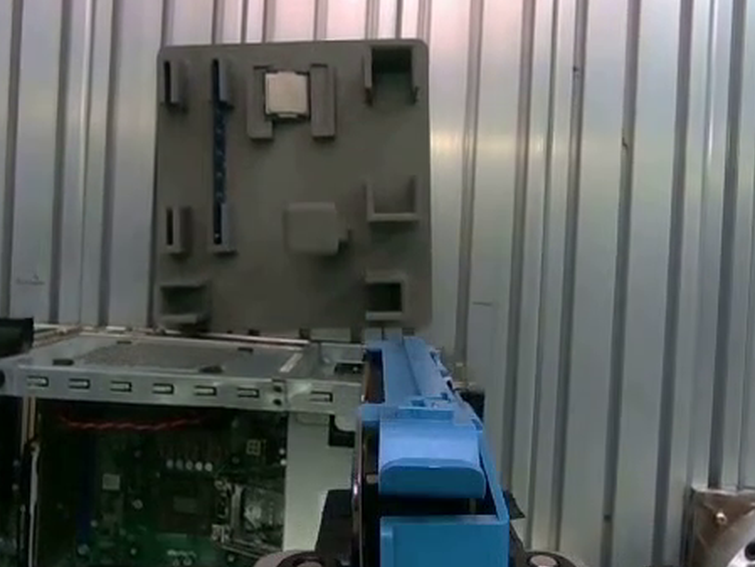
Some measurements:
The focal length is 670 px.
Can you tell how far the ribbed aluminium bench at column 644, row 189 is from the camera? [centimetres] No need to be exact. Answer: Roughly 51 cm from the viewpoint.
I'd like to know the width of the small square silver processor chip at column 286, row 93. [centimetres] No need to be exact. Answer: Around 3 cm across.
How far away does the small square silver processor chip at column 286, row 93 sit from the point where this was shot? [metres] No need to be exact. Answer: 0.50 m or so.
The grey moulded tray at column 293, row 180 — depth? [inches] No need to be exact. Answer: I'd say 20 in.
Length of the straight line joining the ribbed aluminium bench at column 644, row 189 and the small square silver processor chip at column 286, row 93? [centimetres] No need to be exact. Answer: Straight line: 28 cm.
